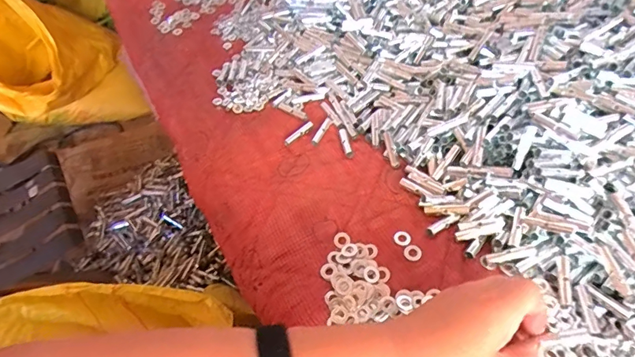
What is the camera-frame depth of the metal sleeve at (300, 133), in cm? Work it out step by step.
Edge pixels: (284, 144), (312, 123)
Physical span across the line of sight ≈ 4.3 cm
Span in the image = √((312 − 284)² + (144 − 123)²) = 35 px
Focal length ≈ 430 px
Distance = focal length × physical span ÷ span in the image = 430 × 4.3 ÷ 35 = 52.8 cm
